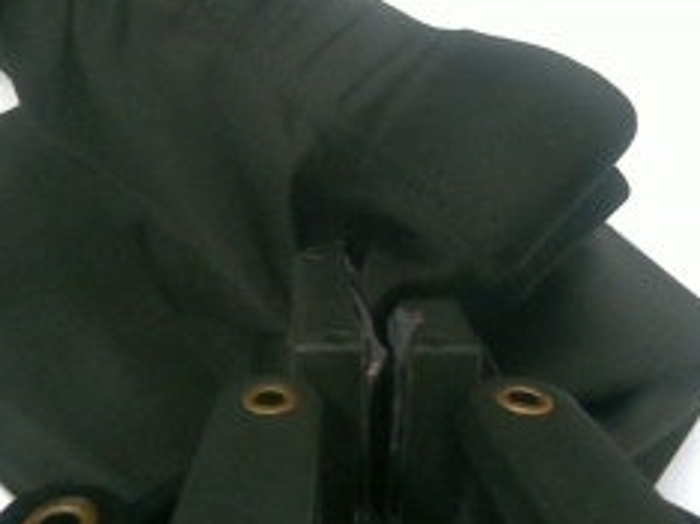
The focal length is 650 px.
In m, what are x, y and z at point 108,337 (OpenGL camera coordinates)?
(-0.060, -0.019, -0.157)

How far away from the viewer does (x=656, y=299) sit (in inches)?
6.71

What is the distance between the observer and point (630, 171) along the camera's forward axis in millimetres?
202

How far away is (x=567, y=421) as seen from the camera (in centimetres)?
7.0

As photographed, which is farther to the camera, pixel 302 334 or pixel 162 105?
pixel 162 105

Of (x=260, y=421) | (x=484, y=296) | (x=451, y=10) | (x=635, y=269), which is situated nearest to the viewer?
(x=260, y=421)

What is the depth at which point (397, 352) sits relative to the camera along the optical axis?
84mm

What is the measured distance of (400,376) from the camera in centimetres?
8.1

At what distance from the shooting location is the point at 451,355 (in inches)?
3.09

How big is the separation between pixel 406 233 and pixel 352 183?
0.046 ft

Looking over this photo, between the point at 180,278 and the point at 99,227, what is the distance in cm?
3.1

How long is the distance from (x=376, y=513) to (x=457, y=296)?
36 mm

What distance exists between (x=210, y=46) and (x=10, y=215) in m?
0.087

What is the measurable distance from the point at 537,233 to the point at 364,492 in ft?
0.152

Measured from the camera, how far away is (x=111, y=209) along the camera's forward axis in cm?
17.6

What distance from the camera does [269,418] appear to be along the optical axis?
0.069 meters

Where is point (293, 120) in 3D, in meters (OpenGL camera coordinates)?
(-0.011, 0.026, -0.118)

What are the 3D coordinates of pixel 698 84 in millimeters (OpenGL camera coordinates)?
(114, 59, -224)

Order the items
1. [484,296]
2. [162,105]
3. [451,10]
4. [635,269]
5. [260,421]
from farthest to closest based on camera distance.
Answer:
[451,10], [635,269], [162,105], [484,296], [260,421]

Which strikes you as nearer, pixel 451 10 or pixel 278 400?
pixel 278 400

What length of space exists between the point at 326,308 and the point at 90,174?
0.123m

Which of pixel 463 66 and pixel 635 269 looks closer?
pixel 463 66

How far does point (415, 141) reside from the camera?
111 mm
